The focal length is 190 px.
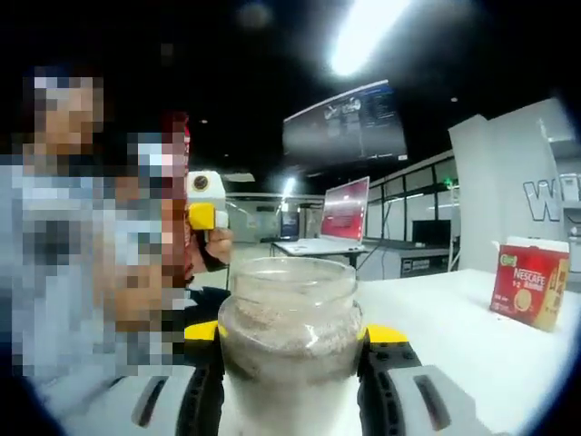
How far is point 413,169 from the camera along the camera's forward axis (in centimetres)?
339.6

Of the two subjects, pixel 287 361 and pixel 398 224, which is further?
pixel 398 224

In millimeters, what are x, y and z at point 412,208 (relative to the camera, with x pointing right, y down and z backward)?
(2592, -566, -3522)

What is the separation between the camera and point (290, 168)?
0.892 m

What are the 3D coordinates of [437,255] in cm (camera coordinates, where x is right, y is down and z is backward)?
(183.6, 26.5, -191.6)

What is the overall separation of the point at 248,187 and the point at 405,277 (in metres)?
4.001

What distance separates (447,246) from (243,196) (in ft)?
14.340

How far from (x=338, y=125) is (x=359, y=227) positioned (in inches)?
16.59

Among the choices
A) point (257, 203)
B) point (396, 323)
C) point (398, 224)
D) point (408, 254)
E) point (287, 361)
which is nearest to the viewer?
point (287, 361)

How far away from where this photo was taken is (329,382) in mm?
68

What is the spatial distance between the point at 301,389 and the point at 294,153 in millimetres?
920

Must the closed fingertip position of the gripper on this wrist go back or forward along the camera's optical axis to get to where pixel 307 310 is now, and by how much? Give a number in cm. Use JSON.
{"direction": "back", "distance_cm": 5.5}

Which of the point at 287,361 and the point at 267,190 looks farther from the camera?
the point at 267,190

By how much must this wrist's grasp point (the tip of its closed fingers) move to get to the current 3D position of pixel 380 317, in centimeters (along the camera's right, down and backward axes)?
(18.4, 12.7, -23.6)

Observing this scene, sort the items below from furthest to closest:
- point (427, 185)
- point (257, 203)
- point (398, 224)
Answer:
point (257, 203)
point (398, 224)
point (427, 185)

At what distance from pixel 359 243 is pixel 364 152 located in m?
0.328

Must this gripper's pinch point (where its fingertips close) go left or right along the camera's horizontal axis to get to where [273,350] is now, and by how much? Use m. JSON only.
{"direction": "left", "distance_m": 0.018}

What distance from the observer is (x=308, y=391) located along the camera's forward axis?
0.064 metres

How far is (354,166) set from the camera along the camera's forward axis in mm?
669

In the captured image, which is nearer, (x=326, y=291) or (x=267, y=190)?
(x=326, y=291)

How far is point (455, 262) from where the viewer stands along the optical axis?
5.965 feet

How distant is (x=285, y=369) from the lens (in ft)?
0.209

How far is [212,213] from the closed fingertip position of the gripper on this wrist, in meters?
0.129

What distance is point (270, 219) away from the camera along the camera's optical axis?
472.1 centimetres

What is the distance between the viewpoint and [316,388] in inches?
2.56

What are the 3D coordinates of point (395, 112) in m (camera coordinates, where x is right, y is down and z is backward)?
(0.357, -0.424, -0.492)

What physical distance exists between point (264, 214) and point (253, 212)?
0.279m
